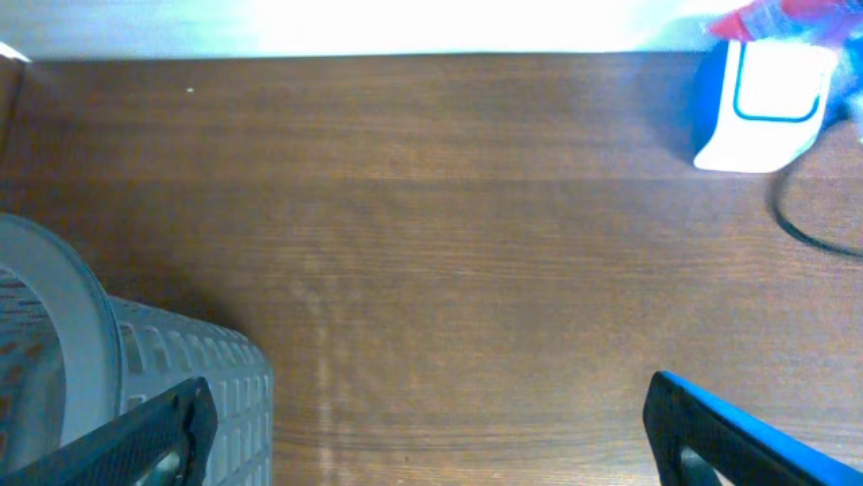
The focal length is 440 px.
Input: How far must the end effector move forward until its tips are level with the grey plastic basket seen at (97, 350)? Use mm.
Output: 63 millimetres
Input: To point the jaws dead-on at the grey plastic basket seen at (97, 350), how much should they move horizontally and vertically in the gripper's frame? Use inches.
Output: Left by 5.1 inches, down by 1.5 inches
